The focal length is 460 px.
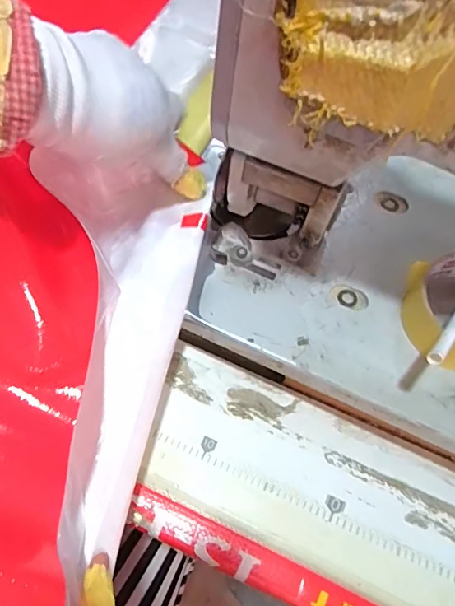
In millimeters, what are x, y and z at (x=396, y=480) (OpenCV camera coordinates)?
(124, 134, 337)

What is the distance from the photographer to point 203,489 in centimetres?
31.3

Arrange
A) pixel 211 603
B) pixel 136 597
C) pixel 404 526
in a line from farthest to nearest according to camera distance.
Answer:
1. pixel 211 603
2. pixel 136 597
3. pixel 404 526

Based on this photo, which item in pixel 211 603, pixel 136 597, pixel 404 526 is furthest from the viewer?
pixel 211 603

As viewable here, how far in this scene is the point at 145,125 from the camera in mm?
299

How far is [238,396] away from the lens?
1.164 feet

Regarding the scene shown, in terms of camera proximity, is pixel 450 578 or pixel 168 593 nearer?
pixel 450 578

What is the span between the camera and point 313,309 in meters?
0.34

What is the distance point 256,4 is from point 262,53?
0.02 metres

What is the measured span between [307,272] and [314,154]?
107mm

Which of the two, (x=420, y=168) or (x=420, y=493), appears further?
(x=420, y=168)

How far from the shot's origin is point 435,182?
417 mm

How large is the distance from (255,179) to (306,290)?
8.7 cm

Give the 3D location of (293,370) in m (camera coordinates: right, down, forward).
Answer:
(0.045, 0.050, 0.323)

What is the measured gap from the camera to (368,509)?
323 mm

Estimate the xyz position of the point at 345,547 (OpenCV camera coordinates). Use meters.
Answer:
(0.083, 0.172, 0.304)

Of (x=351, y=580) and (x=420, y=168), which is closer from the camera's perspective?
(x=351, y=580)

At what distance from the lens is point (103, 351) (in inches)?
12.21

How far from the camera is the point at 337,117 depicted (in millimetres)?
231

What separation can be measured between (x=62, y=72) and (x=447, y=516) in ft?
1.23

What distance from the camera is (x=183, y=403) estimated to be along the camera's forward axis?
1.136 ft

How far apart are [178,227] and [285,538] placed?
240mm
